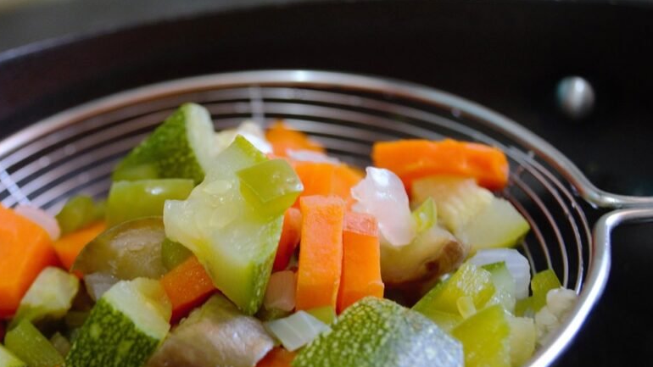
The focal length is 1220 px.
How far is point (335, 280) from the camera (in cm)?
23.0
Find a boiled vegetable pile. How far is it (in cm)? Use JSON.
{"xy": [223, 307], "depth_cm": 22.9}
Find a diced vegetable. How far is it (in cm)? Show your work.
Pixel: (228, 228)
Edges: (213, 160), (246, 311)
Span in pixels = √((246 - 213)² + (311 - 160)²) = 155 px
Real span ≈ 2.9 cm
Depth = focal length · real span / span in pixels = 1220 · 2.9 / 155 = 22.8 cm
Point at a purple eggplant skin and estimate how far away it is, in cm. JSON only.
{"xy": [208, 353], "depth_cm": 21.8}
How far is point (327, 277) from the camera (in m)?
0.230
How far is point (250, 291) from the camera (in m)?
0.226
